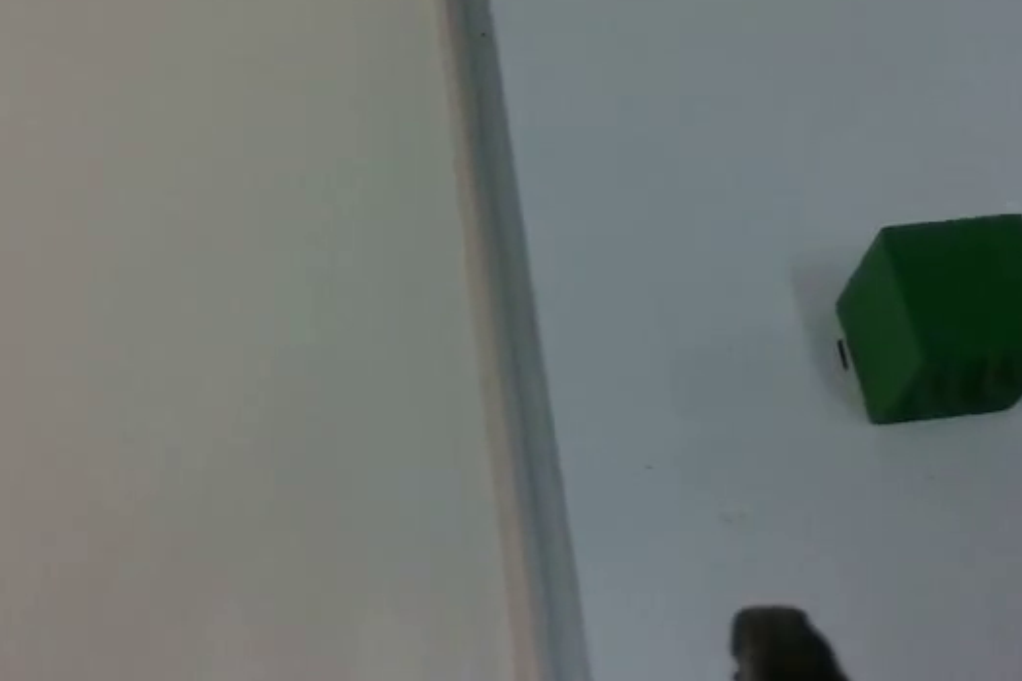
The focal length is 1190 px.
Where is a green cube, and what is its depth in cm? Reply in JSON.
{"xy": [952, 320], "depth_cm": 36.8}
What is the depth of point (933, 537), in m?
0.391
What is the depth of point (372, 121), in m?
0.468
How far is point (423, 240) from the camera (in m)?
0.441
